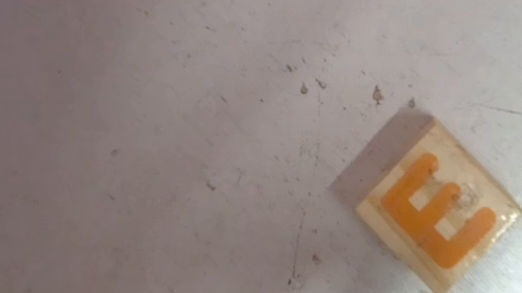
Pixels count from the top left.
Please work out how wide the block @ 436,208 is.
roughly 29 mm
